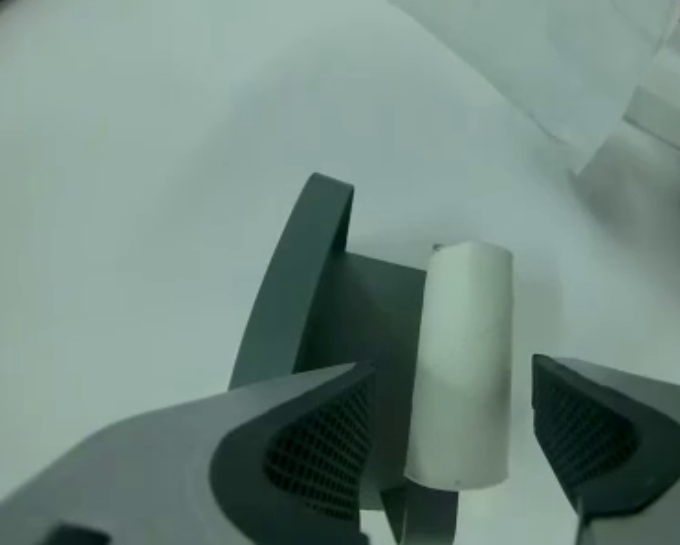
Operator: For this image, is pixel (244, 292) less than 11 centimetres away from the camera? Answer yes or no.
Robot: No.
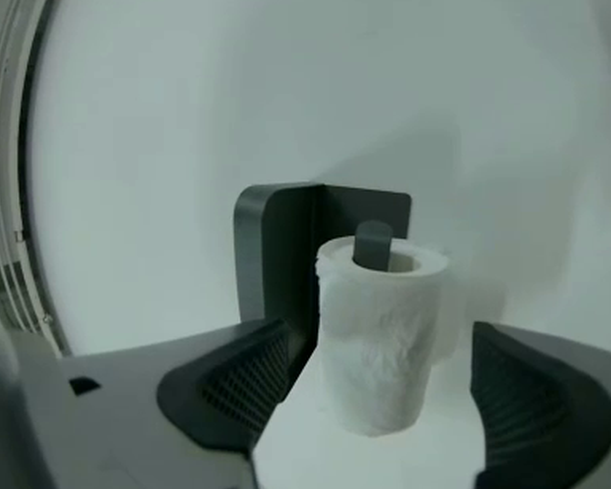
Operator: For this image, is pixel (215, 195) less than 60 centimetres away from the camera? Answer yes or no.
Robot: Yes.
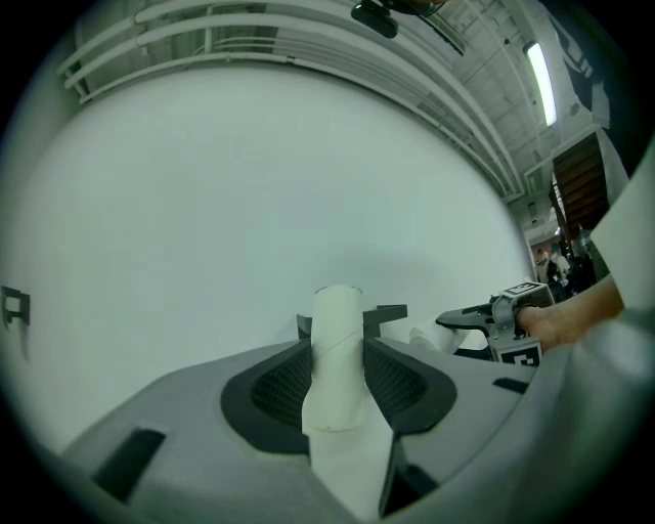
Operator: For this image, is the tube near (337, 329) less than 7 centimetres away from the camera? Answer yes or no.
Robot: No.
